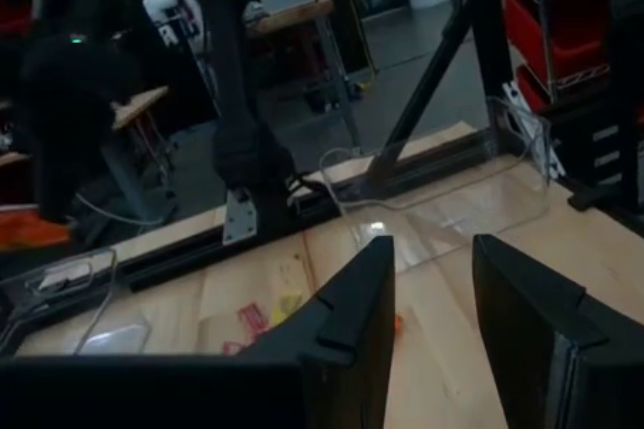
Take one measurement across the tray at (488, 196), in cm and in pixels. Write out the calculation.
Physical span ≈ 28.1 cm
Edges: (345, 217), (545, 154)
Span in pixels = √((545 − 345)² + (217 − 154)²) = 210 px
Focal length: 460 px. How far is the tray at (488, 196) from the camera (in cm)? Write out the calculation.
Depth = focal length × physical span / span in pixels = 460 × 28.1 / 210 = 61.6 cm
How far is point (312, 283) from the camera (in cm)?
54.0
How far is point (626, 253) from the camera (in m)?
0.45
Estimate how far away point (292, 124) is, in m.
3.51
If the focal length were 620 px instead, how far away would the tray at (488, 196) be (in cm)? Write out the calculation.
Depth = focal length × physical span / span in pixels = 620 × 28.1 / 210 = 83.0 cm
